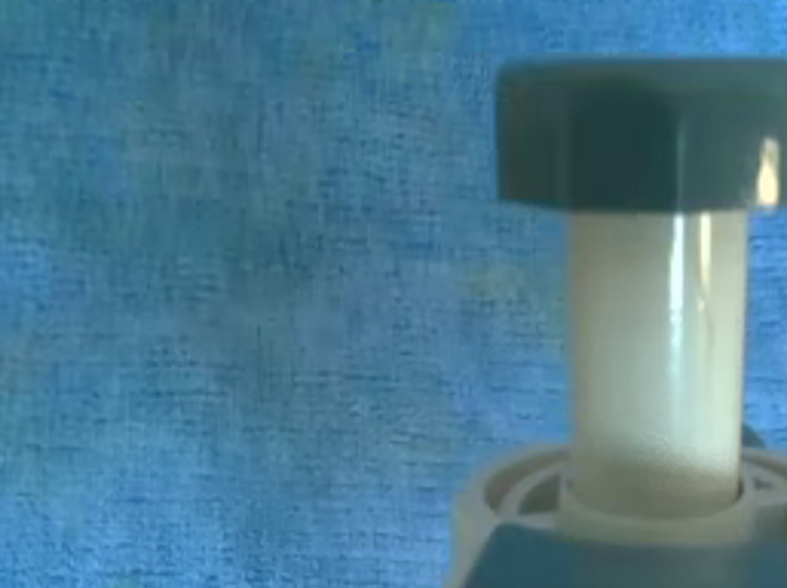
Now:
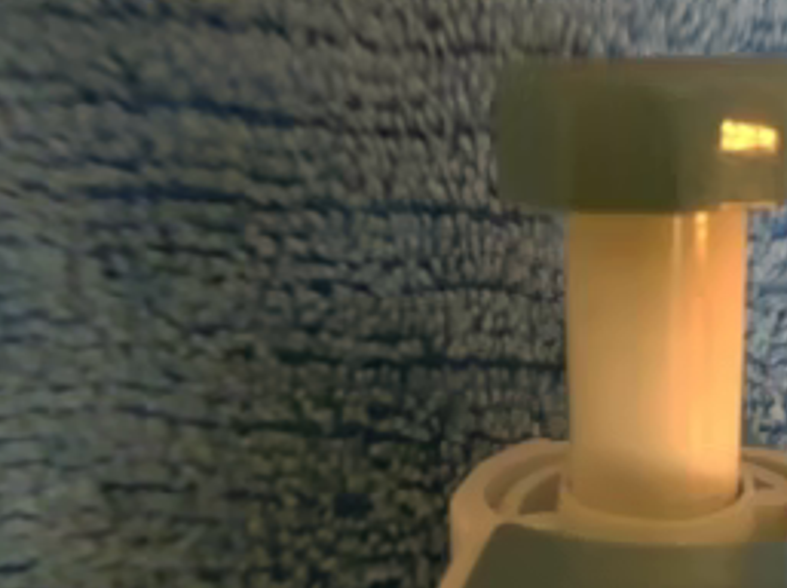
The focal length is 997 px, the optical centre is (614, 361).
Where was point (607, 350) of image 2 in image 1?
moved
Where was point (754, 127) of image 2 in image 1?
moved
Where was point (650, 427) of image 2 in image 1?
moved
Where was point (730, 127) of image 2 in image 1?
moved
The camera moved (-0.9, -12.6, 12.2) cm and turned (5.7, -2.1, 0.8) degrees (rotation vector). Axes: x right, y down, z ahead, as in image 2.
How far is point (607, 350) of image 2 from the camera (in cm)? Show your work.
Same point in image 1: it moved, so can't triangulate
Depth ≈ 7.3 cm
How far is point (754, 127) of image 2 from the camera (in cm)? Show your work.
Same point in image 1: it moved, so can't triangulate
Depth ≈ 6.7 cm
